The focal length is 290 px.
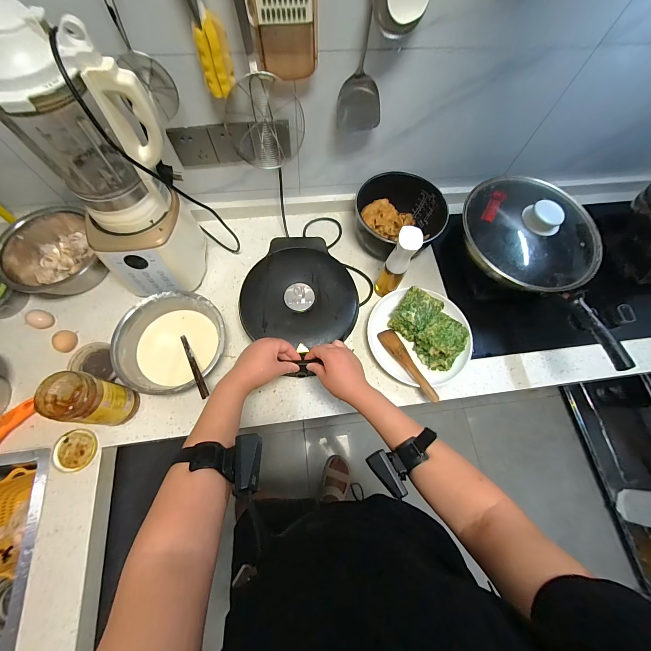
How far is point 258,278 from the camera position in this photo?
26.12 inches

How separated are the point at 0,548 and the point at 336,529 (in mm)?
856

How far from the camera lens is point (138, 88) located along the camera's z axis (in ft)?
1.36

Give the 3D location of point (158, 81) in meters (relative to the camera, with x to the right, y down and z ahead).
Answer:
(-0.299, -0.436, 0.521)

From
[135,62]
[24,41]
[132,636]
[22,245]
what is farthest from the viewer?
[22,245]

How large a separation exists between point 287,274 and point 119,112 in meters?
0.39

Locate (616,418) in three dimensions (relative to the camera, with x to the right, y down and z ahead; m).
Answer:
(1.382, 0.444, 1.382)

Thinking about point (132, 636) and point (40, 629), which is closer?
point (132, 636)

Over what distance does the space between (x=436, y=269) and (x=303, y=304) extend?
413mm

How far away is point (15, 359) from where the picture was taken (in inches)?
26.22

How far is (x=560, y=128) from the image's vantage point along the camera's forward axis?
2.751 ft

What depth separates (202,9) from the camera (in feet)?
1.41

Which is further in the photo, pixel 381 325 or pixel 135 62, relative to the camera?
pixel 381 325

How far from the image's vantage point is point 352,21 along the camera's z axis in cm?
48.6

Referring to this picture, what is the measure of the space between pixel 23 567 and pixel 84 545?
0.10 m

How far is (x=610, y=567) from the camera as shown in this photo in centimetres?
113.7

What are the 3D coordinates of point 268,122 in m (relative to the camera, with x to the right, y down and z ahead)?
(-0.117, -0.418, 0.599)

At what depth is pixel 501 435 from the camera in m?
1.38

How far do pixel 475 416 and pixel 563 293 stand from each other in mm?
965

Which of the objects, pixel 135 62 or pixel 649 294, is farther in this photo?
pixel 649 294

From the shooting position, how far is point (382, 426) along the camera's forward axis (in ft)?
1.55

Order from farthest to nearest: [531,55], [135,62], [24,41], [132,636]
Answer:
1. [531,55]
2. [135,62]
3. [24,41]
4. [132,636]

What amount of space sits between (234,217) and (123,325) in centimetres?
41.2
